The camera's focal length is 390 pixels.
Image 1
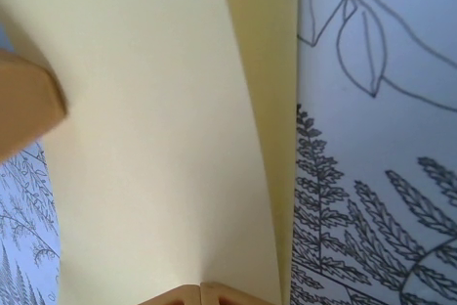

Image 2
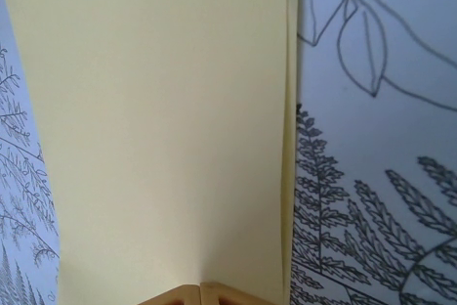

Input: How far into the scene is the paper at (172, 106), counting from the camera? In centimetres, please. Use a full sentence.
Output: The distance from the camera to the paper at (172, 106) is 7.9 centimeters.
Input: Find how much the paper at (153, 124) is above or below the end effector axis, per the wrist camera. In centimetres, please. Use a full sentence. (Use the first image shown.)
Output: In the tool frame, the up-or-down offset from the tool line to the paper at (153, 124) is 4.3 centimeters up.
